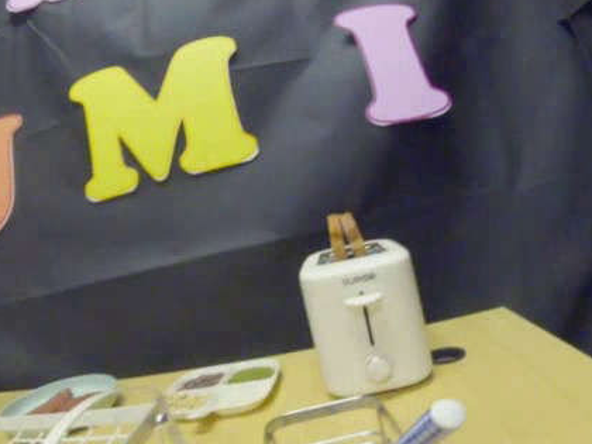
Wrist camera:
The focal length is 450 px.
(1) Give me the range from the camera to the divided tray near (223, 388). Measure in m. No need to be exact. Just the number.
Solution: 0.54
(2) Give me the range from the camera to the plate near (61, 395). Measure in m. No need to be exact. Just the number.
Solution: 0.62
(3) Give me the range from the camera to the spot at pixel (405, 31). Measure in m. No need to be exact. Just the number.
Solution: 0.79
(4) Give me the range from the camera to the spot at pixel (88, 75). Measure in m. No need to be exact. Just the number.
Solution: 0.84
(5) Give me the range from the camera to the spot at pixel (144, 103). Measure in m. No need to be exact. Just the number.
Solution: 0.83
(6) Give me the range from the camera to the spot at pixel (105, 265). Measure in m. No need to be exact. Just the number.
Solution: 0.80
